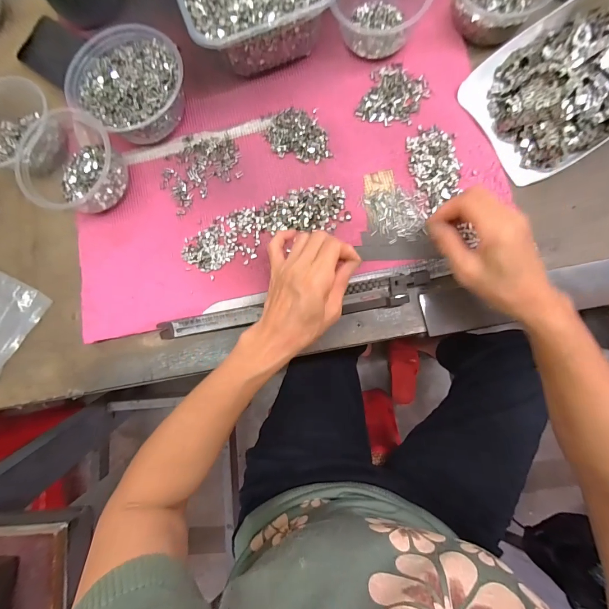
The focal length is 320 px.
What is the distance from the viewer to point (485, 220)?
271 mm

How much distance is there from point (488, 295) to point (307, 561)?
0.872 ft

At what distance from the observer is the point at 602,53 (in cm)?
32.4

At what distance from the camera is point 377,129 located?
1.281 feet

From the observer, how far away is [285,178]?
15.50 inches

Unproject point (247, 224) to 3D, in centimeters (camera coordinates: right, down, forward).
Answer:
(-7.0, -9.8, 38.6)

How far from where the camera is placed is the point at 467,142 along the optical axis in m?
0.38

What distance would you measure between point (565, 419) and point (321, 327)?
0.24m

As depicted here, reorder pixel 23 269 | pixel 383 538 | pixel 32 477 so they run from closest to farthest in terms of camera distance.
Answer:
pixel 383 538 → pixel 23 269 → pixel 32 477

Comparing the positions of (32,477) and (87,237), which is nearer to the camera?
(87,237)

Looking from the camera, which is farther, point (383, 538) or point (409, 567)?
point (383, 538)

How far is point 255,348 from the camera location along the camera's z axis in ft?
0.99

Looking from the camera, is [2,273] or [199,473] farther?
[2,273]

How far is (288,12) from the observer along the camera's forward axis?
0.35 metres

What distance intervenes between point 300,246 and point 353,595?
284mm

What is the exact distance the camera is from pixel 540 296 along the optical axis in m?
0.27

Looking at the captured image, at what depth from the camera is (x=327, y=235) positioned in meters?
0.32

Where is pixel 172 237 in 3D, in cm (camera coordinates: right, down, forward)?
(-16.1, -8.2, 39.1)

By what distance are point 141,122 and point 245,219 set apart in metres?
0.16

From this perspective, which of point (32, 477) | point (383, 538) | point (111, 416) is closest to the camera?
point (383, 538)

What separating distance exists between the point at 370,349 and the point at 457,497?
1.797ft

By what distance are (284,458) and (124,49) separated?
60.9cm

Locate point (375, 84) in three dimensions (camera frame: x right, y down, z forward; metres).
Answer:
(0.088, -0.273, 0.395)
